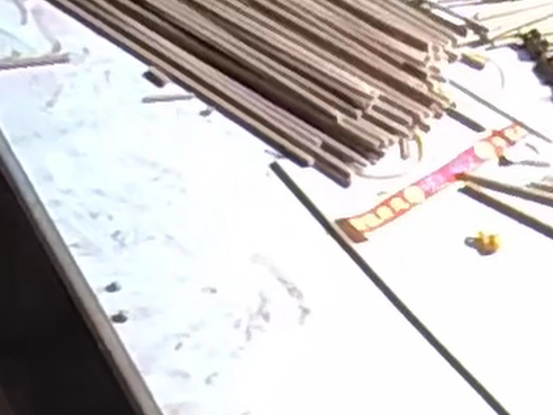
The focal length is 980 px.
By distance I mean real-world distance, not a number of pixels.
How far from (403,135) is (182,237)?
129 mm

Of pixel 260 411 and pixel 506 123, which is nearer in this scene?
pixel 260 411

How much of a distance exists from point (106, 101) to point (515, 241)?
23.7 cm

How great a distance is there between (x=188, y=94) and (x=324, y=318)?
0.17 metres

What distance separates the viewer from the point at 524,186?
19.79 inches

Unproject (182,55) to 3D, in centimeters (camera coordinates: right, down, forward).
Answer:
(-5.2, -8.5, 57.8)

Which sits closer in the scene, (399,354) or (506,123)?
(399,354)

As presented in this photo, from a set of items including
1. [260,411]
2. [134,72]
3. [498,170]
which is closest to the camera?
[260,411]

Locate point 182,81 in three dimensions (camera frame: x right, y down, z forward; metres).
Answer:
(-0.051, -0.069, 0.565)

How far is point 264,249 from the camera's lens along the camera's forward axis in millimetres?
482

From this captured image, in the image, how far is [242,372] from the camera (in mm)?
437

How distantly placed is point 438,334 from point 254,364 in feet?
0.28

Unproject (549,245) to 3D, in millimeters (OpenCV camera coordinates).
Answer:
(135, 18, 476)

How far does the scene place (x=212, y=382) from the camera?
433mm

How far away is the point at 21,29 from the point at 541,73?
0.30m

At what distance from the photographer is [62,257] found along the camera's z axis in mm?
484

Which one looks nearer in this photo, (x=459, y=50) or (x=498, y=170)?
(x=498, y=170)

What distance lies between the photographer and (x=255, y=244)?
486 mm

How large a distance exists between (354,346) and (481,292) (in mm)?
68

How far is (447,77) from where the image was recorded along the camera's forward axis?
1.840ft

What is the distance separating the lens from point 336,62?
0.55 meters

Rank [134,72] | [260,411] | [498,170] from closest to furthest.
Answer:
[260,411], [498,170], [134,72]

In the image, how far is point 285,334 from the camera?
1.476 feet
